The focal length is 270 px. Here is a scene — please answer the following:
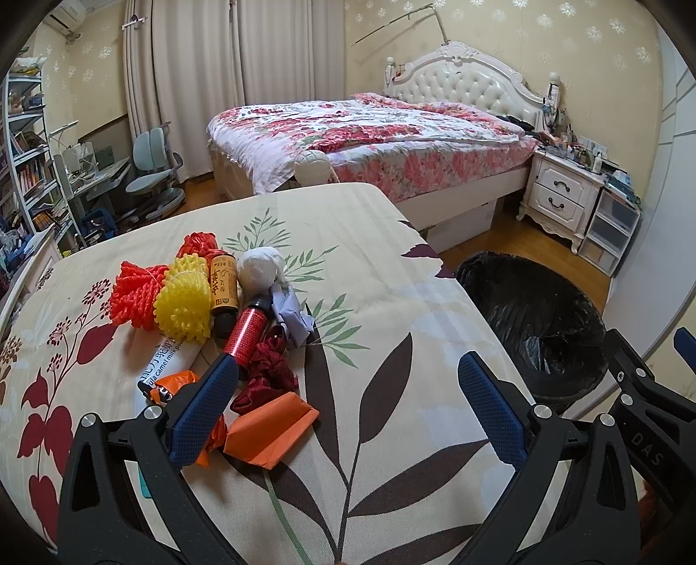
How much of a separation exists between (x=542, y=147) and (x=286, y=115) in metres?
1.702

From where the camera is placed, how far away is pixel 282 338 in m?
0.178

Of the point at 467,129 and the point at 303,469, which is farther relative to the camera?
the point at 467,129

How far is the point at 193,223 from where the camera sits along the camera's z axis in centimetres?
36.8

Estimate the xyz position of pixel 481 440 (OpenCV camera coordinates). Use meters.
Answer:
(0.089, 0.107, 0.141)

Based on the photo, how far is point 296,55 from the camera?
2.176 meters

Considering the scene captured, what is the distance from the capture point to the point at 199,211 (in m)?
0.399

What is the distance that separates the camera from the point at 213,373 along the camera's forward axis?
0.302 feet

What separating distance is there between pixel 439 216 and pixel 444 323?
98.8 cm

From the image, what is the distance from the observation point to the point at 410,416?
0.520ft

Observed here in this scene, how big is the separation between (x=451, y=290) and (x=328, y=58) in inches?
135.85

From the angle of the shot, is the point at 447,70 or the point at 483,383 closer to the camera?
the point at 483,383

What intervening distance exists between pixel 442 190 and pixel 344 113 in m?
0.703

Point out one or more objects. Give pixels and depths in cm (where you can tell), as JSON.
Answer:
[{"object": "orange folded paper", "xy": [272, 430], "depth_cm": 13.8}, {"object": "white paper ball", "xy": [260, 267], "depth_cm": 21.1}, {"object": "bench", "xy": [392, 270], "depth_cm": 27.1}, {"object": "yellow foam net", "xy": [181, 304]}, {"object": "red tube", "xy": [246, 333], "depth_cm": 18.4}]

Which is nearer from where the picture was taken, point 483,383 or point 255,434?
point 483,383

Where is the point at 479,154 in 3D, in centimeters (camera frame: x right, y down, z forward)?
(59.5, -57.5, 102.4)

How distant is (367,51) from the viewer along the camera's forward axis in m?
2.436

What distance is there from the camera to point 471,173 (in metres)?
1.064
